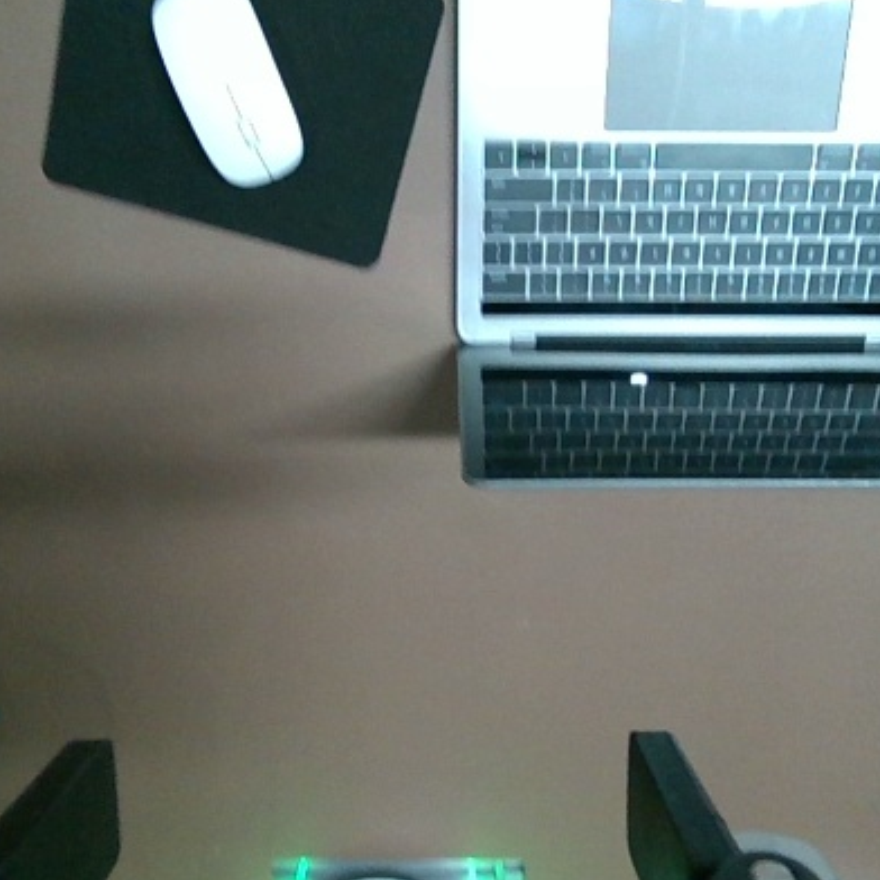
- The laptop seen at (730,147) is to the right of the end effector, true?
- Yes.
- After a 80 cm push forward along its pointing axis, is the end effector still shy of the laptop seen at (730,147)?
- No.
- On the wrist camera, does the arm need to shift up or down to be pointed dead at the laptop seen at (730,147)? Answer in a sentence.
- In this camera frame, the fingers aim at the laptop seen at (730,147) once they move up.
